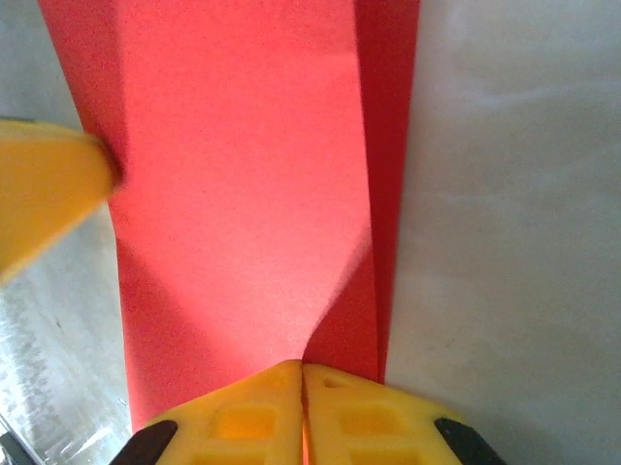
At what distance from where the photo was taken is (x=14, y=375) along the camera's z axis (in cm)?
29.5

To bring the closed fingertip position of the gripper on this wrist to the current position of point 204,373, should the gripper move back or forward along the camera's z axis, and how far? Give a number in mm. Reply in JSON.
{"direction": "forward", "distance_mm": 23}

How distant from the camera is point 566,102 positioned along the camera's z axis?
47 millimetres

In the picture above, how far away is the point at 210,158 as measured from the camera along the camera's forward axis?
0.284 feet

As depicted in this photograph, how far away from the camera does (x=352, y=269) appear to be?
0.073 metres

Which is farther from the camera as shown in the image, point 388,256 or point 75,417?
point 75,417

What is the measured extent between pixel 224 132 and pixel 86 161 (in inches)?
1.69

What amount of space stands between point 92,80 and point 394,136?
8.9 cm

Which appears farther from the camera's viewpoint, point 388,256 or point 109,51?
point 109,51

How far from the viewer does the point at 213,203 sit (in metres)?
0.091

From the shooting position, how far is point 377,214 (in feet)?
0.219

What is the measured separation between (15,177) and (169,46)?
4.6 cm

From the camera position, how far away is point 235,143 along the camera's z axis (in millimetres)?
81

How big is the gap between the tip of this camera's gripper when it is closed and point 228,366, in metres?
0.028

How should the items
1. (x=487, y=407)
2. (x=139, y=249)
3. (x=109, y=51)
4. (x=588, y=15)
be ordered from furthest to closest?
(x=139, y=249) > (x=109, y=51) > (x=487, y=407) > (x=588, y=15)

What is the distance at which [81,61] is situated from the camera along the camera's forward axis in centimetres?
10.4

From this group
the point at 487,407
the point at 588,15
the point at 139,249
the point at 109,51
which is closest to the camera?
the point at 588,15

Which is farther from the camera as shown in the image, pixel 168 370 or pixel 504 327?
pixel 168 370

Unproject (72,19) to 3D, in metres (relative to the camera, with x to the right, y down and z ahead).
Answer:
(-0.063, -0.058, 0.100)

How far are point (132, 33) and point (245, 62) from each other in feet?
0.117

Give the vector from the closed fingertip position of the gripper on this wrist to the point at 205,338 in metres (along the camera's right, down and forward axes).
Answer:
(-0.031, -0.006, 0.018)

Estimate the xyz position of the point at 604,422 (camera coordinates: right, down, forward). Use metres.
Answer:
(0.044, 0.028, 0.056)

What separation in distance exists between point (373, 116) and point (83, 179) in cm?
7.7

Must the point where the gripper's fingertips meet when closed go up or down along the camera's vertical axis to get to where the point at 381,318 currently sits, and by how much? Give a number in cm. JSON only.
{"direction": "up", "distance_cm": 2.0}

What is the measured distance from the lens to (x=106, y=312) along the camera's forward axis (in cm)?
15.2

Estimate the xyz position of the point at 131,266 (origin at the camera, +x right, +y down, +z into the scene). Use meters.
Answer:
(-0.058, 0.010, 0.123)

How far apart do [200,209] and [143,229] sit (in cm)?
2.9
